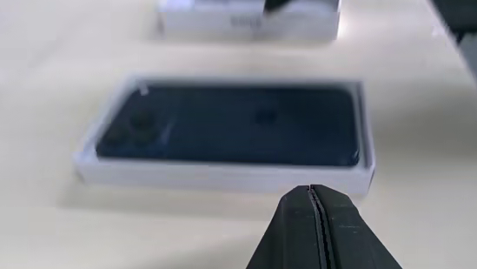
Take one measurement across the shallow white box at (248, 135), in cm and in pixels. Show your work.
Actual size ≈ 17.1 cm
Opposite edges: (88, 134), (371, 136)
Size in pixels = √((371 - 88)² + (136 - 134)²) = 283 px
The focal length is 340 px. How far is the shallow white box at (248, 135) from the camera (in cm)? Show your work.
Depth = focal length × actual size / size in pixels = 340 × 17.1 / 283 = 20.5 cm
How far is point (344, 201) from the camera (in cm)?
8.2
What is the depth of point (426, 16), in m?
0.339
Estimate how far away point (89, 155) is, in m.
0.196
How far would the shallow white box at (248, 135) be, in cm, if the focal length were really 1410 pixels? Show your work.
Depth = focal length × actual size / size in pixels = 1410 × 17.1 / 283 = 85.2 cm
